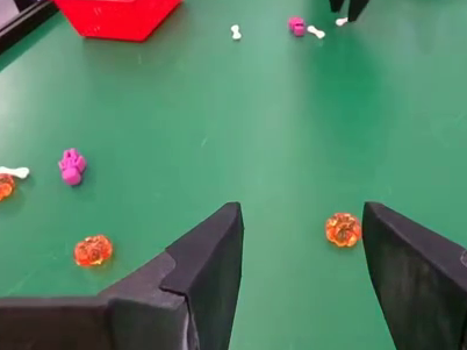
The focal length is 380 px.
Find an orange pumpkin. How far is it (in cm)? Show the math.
Pixel: (342, 229)
Edge pixels: (343, 213), (343, 247)
Apparent span = 247 - 213 = 34 px
Real span ~ 2.3 cm
Distance from the camera = focal length * real span / apparent span = 380 * 2.3 / 34 = 25.7 cm
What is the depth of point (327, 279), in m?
0.232
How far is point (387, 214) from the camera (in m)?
0.096
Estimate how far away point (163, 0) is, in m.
0.471
